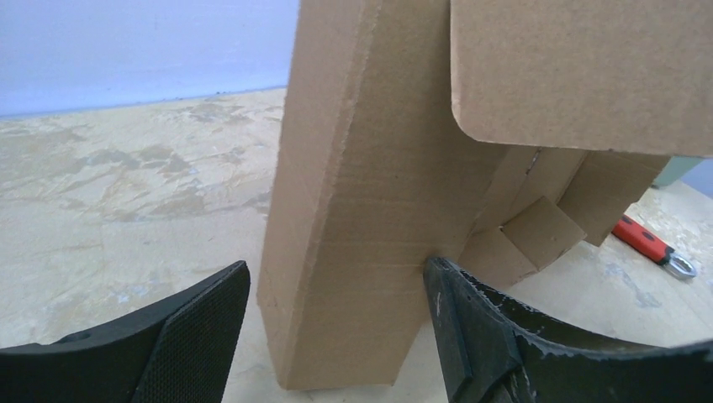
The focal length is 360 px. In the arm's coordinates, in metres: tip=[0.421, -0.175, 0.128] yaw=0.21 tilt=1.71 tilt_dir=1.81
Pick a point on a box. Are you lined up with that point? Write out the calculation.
Box: at (446, 163)
Going straight down, the gripper lands at: (342, 263)
Offset right in the image ≈ 0.026 m
Offset up in the image ≈ 0.006 m
Image right, in the arm's axes = (cos(yaw), sin(yaw)) = (cos(0.21), sin(0.21)) = (0.978, 0.208)
Image up, in the arm's axes = (-sin(yaw), cos(yaw)) = (-0.208, 0.978)
Move = offset right × image right + offset up × image up = 0.026 × (0.978, 0.208) + 0.006 × (-0.208, 0.978) = (0.024, 0.011) m
New position = tip + move = (0.421, -0.175) + (0.024, 0.011) = (0.445, -0.164) m
Length of the move = √(0.024² + 0.011²) = 0.026 m
Lined up (within 0.02 m)? 0.026 ≥ 0.02, so no
